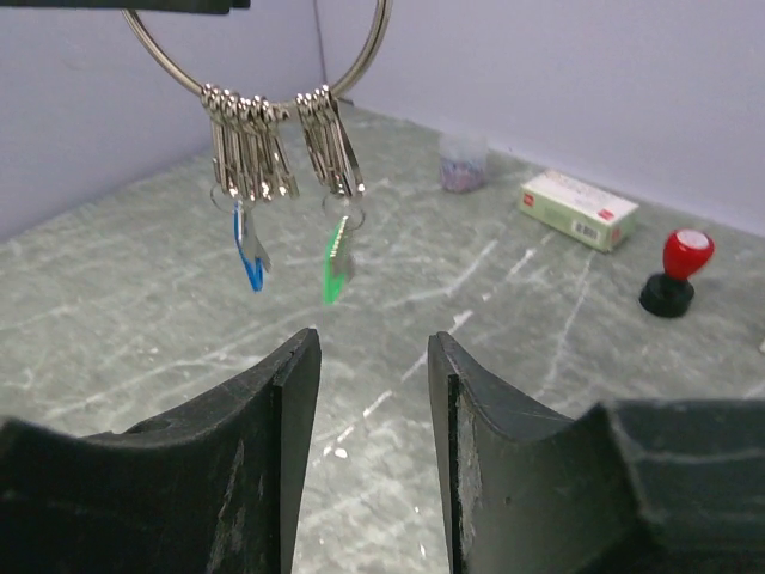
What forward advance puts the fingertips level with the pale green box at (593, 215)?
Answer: 27.2 cm
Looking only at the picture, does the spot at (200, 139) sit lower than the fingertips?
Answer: no
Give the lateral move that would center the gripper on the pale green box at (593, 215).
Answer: 20.6 cm right
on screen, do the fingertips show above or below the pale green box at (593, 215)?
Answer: below
